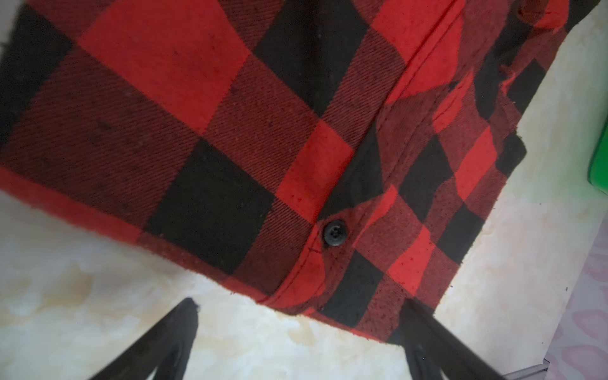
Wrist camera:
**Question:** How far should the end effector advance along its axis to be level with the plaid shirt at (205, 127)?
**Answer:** 3.0 cm.

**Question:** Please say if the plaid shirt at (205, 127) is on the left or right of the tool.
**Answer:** Left.

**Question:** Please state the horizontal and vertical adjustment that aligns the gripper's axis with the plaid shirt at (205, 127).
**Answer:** 3.7 cm to the left / 7.0 cm up.

